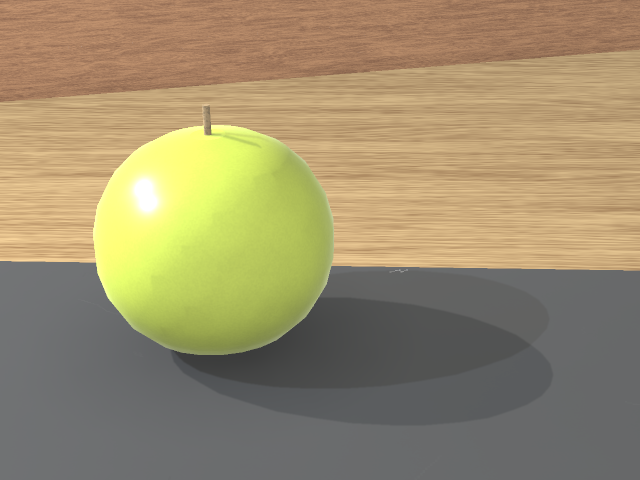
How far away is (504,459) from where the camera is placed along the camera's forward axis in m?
0.345

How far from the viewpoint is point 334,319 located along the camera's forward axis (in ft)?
1.409

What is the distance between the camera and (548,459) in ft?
1.129

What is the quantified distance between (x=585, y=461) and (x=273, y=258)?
4.43 inches

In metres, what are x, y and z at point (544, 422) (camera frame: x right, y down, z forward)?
(0.069, 0.056, 0.362)

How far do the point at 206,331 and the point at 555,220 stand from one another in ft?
7.483

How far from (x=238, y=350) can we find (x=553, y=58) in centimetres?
358.4

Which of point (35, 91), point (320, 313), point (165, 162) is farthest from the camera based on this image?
point (35, 91)

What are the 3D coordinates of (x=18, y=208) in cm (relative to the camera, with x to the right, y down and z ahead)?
(-70.3, -7.3, 274.2)

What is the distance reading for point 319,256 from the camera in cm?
38.6

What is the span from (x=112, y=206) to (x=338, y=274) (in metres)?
0.115

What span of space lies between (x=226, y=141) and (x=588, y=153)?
8.856 ft

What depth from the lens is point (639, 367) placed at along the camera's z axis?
392mm

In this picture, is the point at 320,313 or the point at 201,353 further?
the point at 320,313

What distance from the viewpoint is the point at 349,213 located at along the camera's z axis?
2.657m

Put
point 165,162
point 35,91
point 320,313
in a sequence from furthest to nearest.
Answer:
point 35,91 → point 320,313 → point 165,162

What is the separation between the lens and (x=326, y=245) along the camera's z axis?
390 millimetres

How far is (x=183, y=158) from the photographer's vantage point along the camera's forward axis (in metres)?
0.375

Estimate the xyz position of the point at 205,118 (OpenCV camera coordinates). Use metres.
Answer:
(-0.038, -0.040, 0.386)

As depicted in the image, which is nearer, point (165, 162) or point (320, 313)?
point (165, 162)

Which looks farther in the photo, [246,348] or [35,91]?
[35,91]

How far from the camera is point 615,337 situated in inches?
16.18

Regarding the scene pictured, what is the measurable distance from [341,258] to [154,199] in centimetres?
206.7
